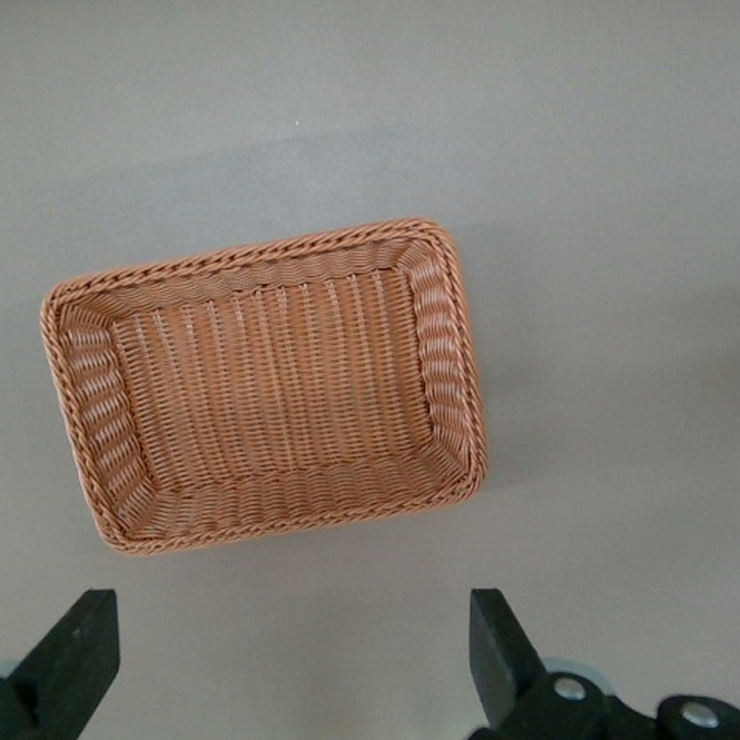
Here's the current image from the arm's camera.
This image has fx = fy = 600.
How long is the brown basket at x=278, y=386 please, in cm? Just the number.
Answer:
34.0
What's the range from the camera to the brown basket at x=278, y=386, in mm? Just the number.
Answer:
552
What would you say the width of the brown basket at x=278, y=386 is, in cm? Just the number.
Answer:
24.1
